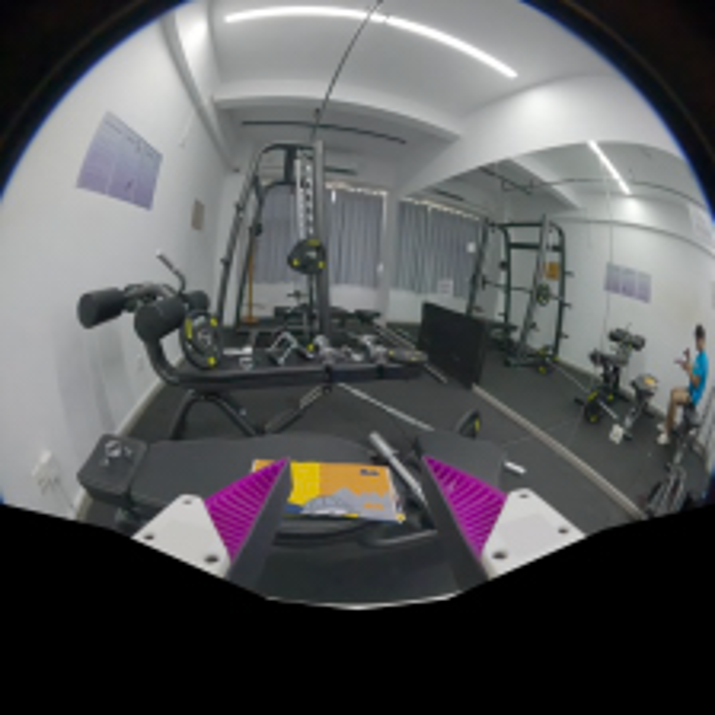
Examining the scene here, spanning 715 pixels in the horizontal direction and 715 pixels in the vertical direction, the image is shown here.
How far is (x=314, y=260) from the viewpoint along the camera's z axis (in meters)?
2.278

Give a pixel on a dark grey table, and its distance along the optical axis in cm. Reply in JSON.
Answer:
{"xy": [352, 563], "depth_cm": 88.8}

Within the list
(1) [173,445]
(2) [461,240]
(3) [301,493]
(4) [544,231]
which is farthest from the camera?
(2) [461,240]

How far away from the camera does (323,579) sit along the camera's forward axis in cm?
79.8

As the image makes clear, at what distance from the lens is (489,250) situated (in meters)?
5.133

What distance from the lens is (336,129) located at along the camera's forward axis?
2.917 m

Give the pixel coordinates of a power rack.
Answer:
(521, 295)

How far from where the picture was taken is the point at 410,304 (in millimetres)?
5792

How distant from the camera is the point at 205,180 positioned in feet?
8.094

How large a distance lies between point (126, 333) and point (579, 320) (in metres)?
5.995

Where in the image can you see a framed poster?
[122,158]

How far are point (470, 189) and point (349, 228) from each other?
2760mm

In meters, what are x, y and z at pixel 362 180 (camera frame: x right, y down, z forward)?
(0.077, -3.132, 4.263)

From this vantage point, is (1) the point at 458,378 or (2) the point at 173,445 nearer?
(2) the point at 173,445

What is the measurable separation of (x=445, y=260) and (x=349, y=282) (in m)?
2.213

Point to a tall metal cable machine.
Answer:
[320,225]

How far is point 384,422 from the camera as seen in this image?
1.992 metres

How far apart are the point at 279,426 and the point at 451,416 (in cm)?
142.5

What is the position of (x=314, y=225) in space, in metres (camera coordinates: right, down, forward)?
(-0.397, -1.200, 2.335)

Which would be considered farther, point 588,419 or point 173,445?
point 588,419

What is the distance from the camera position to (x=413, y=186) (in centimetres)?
371.9

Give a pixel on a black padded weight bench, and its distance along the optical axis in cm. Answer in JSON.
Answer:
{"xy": [272, 397], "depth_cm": 221.7}
